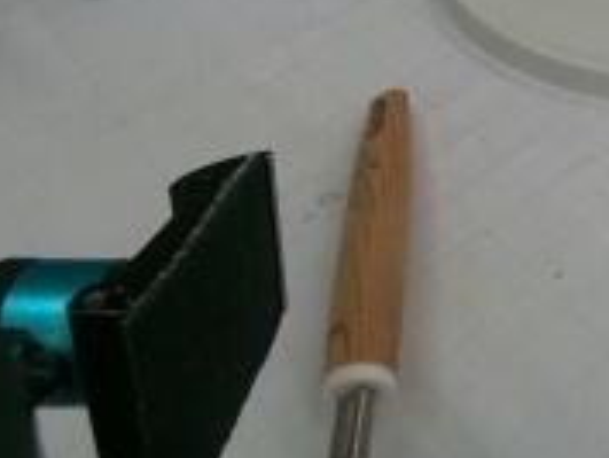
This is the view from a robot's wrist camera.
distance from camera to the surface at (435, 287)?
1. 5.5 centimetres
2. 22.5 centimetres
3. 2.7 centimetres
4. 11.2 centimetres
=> 2
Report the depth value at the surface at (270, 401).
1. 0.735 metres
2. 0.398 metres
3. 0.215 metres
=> 3
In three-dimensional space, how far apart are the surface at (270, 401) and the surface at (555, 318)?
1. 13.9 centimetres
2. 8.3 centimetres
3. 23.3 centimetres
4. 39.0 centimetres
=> 2
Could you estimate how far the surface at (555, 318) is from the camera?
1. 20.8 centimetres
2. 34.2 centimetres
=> 1
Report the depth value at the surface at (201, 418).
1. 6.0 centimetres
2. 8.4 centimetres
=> 2
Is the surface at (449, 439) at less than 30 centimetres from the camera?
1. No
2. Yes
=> 2
